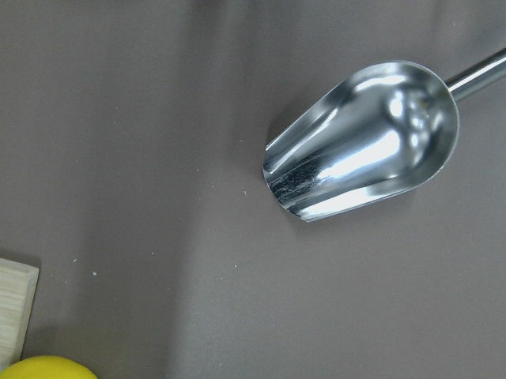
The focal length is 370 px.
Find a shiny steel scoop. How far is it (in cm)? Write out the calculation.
Pixel: (378, 136)
Edges: (368, 67), (411, 188)
Size in the image = √((411 - 368)² + (188 - 67)²) = 128 px
Actual size ≈ 9.7 cm
Depth = focal length · actual size / size in the image = 370 · 9.7 / 128 = 28.0 cm
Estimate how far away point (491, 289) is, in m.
0.317
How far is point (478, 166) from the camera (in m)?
0.310
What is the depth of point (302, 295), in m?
0.313
